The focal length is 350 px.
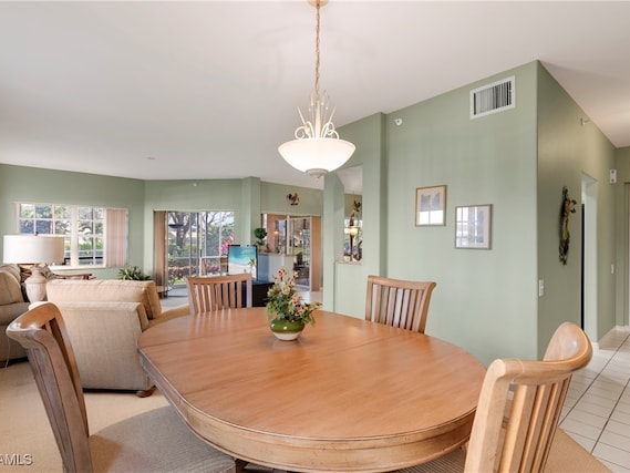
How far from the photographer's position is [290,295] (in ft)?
5.76

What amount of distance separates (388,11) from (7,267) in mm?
5212

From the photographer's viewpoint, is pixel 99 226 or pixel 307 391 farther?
pixel 99 226

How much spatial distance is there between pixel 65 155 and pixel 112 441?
5708mm

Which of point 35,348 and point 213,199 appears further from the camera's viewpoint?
point 213,199

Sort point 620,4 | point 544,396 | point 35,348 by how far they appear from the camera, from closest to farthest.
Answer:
point 544,396
point 35,348
point 620,4

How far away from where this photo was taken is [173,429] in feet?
4.64

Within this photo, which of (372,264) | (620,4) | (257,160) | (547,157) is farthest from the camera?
(257,160)

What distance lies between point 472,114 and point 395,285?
1.76 metres

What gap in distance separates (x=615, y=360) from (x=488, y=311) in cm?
225

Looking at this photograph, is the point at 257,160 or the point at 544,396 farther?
the point at 257,160

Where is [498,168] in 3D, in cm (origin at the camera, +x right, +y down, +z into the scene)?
(148, -55, 287)

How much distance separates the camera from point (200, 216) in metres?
8.56

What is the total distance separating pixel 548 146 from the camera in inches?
113

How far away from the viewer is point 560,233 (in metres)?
3.06

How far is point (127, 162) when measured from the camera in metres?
6.06

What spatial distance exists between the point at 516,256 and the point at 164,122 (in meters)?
3.81

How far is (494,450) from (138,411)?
8.83ft

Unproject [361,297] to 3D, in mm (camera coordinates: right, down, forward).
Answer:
(509, 668, 3887)

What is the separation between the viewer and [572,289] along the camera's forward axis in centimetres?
340

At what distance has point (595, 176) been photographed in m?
4.22

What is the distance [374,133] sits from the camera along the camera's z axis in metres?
3.78

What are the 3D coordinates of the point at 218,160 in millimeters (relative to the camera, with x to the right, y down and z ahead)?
(-1635, -1295, 5957)
